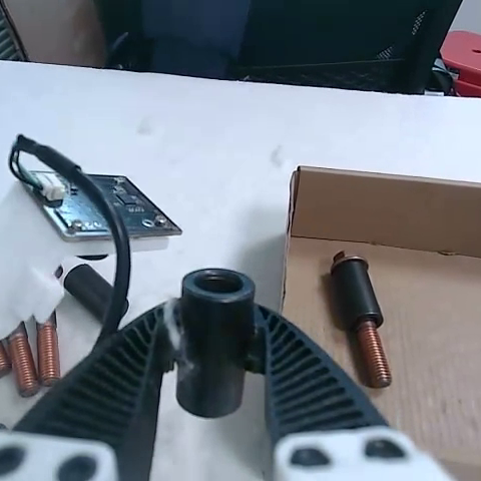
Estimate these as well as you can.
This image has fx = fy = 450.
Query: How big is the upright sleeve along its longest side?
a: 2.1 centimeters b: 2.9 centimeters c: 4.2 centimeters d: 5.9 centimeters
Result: c: 4.2 centimeters
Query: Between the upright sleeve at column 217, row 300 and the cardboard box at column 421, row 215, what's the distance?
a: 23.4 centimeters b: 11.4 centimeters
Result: a: 23.4 centimeters
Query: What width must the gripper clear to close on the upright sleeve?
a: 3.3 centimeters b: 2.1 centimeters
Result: b: 2.1 centimeters
